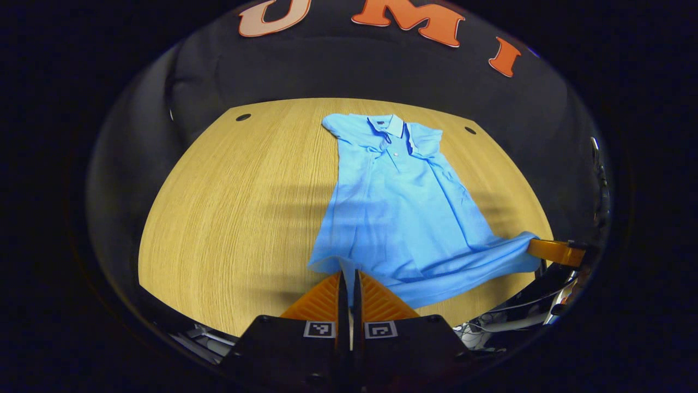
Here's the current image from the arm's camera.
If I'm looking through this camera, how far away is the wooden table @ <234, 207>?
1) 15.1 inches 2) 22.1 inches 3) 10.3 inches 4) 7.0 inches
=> 3) 10.3 inches
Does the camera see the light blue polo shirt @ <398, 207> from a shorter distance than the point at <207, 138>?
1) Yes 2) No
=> 1) Yes
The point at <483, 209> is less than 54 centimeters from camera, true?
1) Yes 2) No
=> 1) Yes
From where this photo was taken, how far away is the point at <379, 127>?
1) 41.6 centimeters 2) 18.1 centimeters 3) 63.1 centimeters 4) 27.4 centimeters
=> 1) 41.6 centimeters
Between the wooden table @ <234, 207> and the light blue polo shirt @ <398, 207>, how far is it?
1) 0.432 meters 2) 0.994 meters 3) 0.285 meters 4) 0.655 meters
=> 3) 0.285 meters
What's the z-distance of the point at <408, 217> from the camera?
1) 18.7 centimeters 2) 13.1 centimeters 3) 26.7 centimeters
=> 3) 26.7 centimeters
